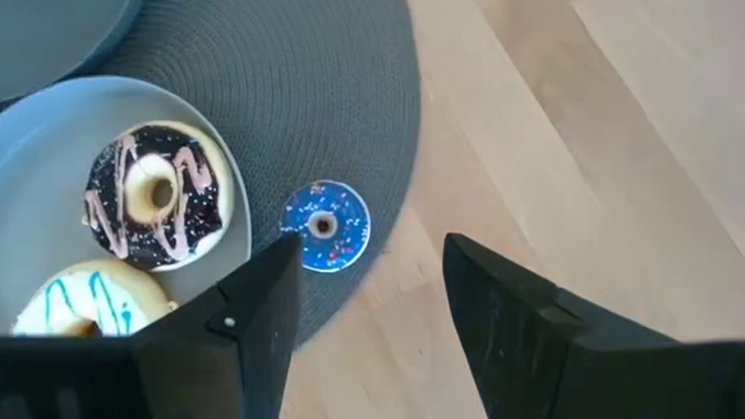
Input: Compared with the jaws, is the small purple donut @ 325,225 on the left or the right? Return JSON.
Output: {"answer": "left"}
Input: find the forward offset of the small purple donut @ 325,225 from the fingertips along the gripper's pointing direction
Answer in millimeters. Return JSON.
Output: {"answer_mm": 110}
